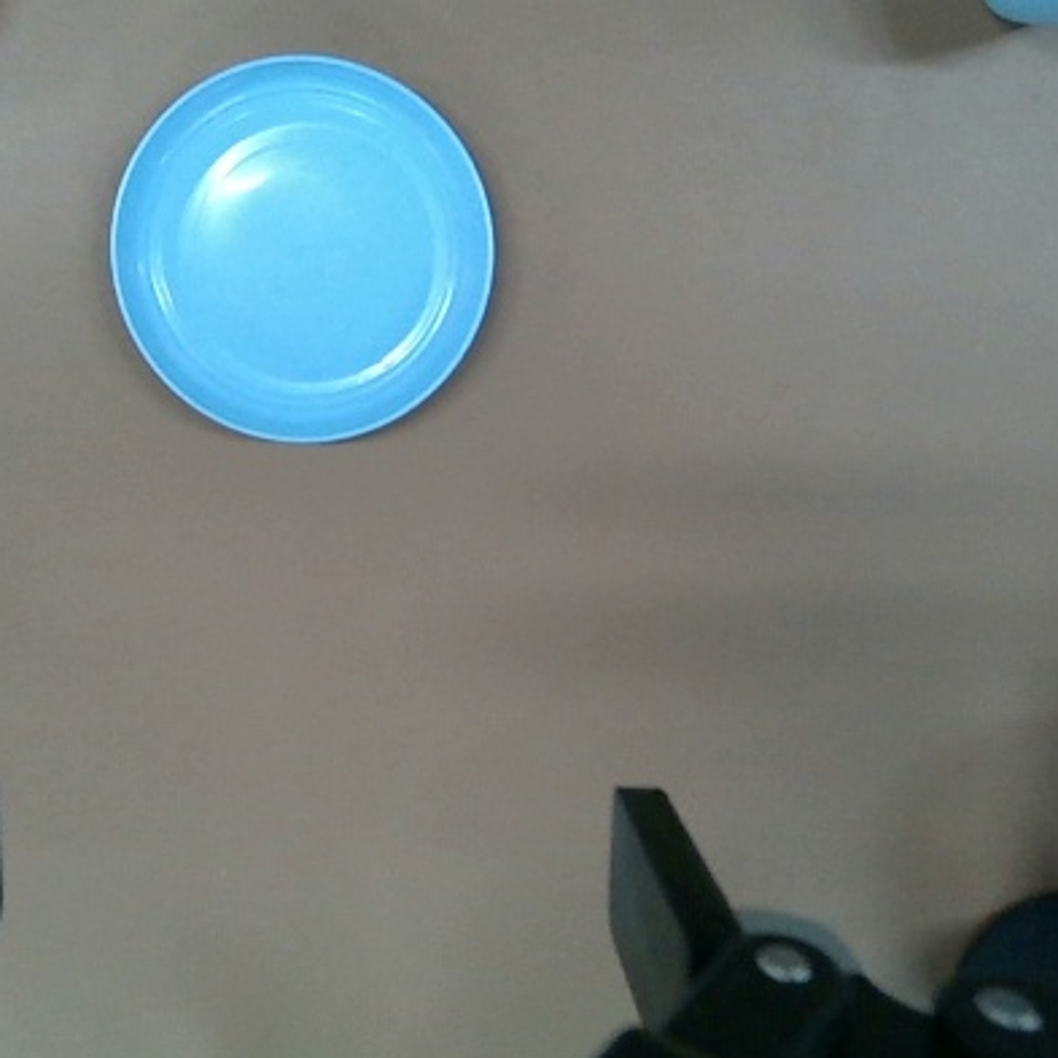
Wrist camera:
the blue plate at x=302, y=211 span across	20.2 cm
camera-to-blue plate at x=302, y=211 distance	55.9 cm
